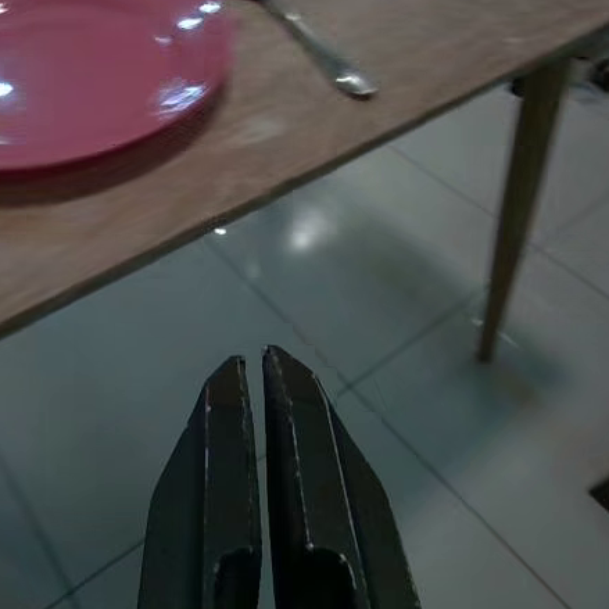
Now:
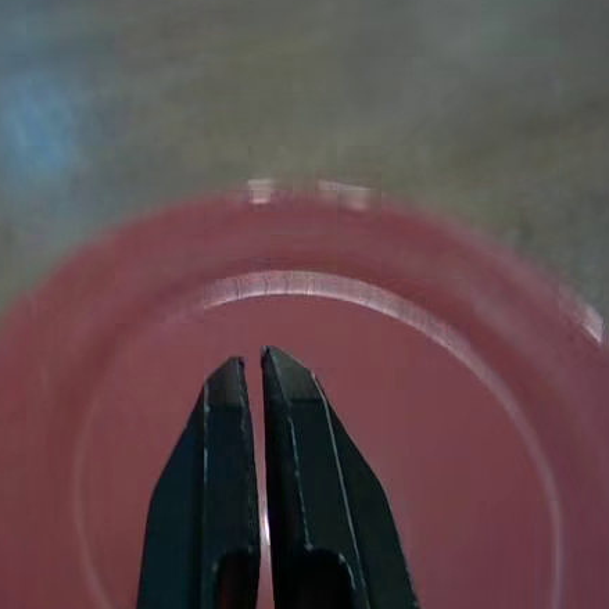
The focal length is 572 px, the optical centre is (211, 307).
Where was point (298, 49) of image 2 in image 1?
out of view
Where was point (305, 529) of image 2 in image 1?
on the gripper
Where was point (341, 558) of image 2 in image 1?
on the gripper
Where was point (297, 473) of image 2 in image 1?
on the gripper
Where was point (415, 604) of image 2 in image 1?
on the gripper
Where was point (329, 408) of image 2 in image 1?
on the gripper
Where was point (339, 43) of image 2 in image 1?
out of view
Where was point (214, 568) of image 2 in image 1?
on the gripper
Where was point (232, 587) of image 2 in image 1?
on the gripper
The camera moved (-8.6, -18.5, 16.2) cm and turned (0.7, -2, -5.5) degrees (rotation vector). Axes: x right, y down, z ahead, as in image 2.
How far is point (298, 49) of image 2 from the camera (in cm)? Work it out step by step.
In image 1: out of view, so can't triangulate
Depth ~ 30.6 cm
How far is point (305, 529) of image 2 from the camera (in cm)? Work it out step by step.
In image 1: it moves with the camera, so can't triangulate
Depth ~ 6.6 cm
